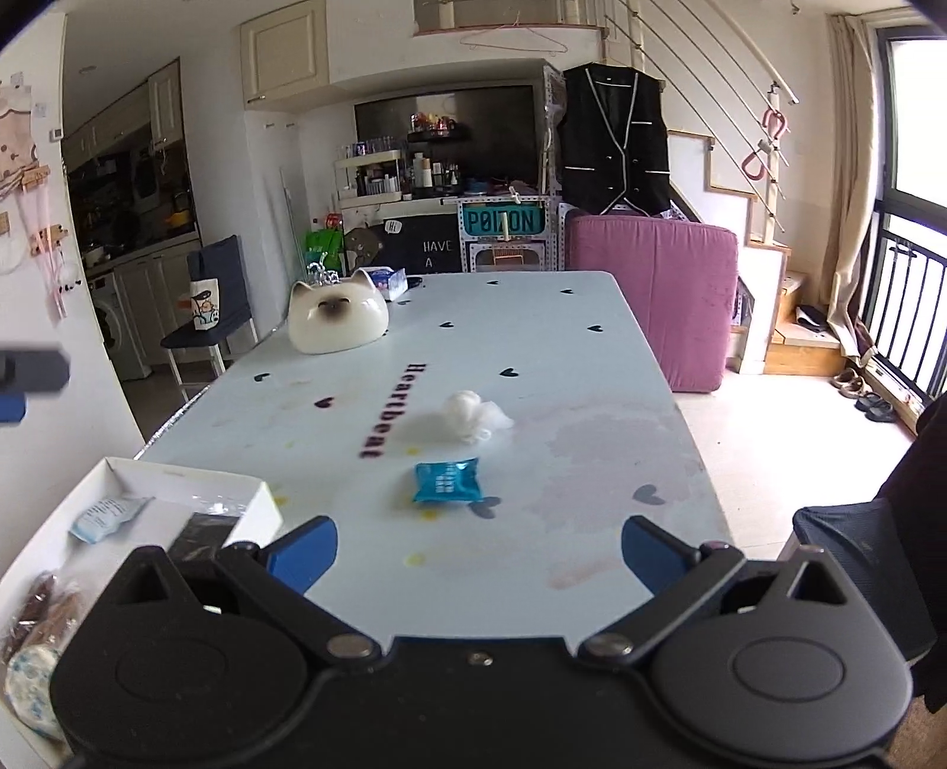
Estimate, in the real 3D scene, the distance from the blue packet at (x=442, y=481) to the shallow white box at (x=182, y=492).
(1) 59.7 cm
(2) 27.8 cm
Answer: (2)
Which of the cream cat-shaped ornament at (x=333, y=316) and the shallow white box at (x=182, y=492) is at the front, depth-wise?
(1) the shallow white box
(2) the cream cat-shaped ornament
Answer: (1)
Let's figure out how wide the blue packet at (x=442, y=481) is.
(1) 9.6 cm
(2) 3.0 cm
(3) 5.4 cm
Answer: (3)
